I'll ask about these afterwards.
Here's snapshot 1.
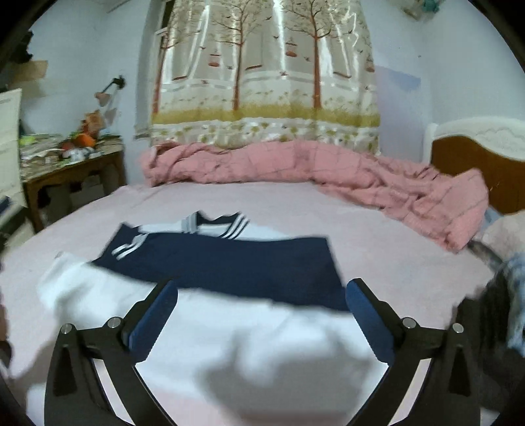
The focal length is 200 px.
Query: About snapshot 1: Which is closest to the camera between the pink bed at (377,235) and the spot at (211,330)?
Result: spot at (211,330)
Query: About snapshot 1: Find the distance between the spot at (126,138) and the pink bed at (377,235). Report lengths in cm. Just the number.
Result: 178.5
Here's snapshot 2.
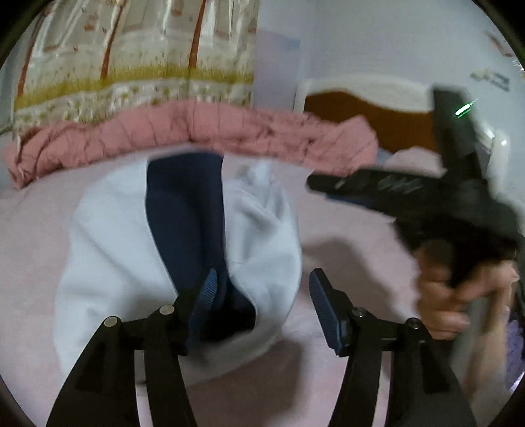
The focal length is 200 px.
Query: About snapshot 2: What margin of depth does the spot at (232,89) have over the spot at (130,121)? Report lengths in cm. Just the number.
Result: 39.7
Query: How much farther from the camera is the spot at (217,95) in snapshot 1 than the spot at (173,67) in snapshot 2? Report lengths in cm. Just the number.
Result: 36.0
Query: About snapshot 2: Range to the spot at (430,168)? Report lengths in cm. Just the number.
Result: 49.4
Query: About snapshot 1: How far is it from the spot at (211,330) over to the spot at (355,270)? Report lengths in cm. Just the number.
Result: 28.0
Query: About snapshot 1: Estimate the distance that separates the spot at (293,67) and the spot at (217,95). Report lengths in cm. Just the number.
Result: 51.5
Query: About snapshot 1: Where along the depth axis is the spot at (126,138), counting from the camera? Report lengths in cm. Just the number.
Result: 128.6
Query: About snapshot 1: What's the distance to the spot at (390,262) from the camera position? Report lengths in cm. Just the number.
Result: 36.3
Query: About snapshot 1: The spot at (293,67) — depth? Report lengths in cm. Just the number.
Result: 88.7
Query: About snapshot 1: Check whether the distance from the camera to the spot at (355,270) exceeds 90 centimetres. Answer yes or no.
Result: no
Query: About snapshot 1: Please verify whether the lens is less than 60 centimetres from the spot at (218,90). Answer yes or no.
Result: no
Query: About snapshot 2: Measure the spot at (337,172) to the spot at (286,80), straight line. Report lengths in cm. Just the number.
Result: 103.2
